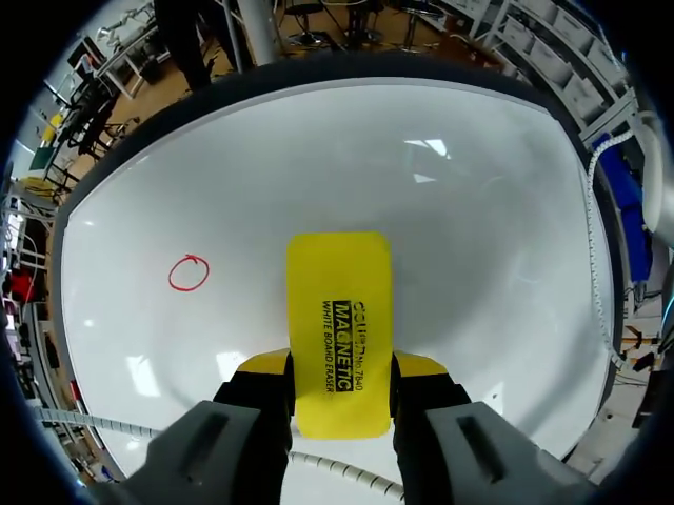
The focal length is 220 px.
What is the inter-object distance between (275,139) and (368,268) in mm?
133

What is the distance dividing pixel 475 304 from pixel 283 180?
0.161 meters

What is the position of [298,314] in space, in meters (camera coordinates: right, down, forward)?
(-0.019, 0.024, 0.091)

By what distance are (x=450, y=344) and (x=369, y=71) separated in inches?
10.38

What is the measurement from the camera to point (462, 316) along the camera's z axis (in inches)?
5.19

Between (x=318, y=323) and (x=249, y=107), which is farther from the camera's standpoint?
(x=249, y=107)

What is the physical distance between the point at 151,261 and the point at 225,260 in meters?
0.084

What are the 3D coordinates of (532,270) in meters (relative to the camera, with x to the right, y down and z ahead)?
(0.161, 0.011, 0.137)

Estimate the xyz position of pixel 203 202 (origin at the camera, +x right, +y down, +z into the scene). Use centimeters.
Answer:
(-10.8, -4.3, 14.5)

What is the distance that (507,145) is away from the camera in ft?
0.517

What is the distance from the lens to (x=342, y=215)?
0.469ft

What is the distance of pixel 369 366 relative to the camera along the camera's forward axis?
0.088m

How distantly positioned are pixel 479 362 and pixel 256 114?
0.275 meters

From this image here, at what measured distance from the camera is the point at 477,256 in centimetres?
13.9

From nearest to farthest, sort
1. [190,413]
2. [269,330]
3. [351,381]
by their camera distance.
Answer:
[190,413], [351,381], [269,330]

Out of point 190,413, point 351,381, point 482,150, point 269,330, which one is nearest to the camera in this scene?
point 190,413

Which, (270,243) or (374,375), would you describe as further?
(270,243)

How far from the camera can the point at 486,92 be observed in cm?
17.2

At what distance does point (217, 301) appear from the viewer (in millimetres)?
133

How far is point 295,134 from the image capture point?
0.155 m

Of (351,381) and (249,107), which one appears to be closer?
(351,381)

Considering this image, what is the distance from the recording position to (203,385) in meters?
0.122

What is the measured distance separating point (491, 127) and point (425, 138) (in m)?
0.092
